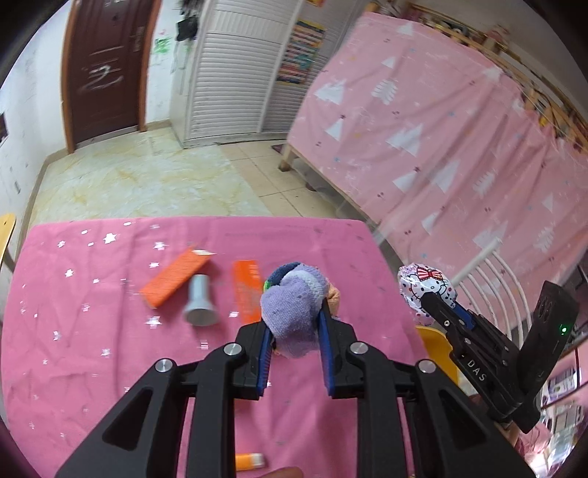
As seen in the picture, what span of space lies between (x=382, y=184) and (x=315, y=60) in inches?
60.43

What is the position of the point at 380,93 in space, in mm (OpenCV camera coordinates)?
(506, -936, 1039)

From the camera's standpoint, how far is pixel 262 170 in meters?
1.717

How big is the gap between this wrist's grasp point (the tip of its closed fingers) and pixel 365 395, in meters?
0.079

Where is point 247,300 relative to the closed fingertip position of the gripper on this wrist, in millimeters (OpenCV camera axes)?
(-46, 13, 79)

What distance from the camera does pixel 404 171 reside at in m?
1.099

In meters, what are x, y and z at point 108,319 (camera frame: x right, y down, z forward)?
(-0.188, 0.069, 0.161)

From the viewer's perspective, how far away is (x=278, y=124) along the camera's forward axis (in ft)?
6.760

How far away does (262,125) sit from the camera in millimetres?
1946

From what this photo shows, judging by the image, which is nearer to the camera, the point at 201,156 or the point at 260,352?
the point at 260,352

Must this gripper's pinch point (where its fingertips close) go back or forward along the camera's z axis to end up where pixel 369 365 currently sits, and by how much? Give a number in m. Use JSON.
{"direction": "back", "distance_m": 0.064}

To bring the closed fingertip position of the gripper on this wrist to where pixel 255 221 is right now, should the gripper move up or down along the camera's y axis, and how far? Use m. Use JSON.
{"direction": "up", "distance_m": 0.074}

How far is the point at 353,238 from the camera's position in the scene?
351mm

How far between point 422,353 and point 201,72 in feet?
6.255

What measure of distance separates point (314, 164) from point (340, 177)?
9.07 inches

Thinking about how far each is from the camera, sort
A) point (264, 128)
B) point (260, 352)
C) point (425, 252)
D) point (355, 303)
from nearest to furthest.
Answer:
point (260, 352)
point (355, 303)
point (425, 252)
point (264, 128)

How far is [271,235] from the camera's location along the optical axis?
11.79 inches

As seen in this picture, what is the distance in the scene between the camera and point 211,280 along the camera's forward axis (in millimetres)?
233

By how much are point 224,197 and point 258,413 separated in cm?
140.4

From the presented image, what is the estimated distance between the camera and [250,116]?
1.756 m

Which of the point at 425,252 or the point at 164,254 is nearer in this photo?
the point at 164,254

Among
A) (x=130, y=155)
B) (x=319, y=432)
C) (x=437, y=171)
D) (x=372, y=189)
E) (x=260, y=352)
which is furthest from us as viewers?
(x=130, y=155)

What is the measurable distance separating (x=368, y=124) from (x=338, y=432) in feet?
4.659

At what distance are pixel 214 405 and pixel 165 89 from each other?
2464 mm

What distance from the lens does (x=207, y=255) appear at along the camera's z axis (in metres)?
0.226

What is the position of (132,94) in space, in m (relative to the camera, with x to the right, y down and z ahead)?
(-1.528, -1.461, 1.305)

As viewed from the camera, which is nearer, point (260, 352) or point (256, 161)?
point (260, 352)
